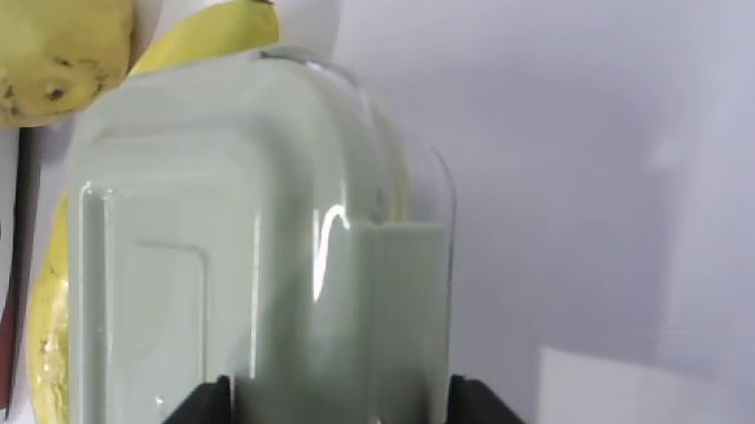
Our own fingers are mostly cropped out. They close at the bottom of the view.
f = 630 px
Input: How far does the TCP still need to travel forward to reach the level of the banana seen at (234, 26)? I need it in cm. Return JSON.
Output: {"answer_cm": 8.9}
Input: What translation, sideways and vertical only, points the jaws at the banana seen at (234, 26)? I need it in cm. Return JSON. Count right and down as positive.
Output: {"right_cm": -2.6, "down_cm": -6.6}
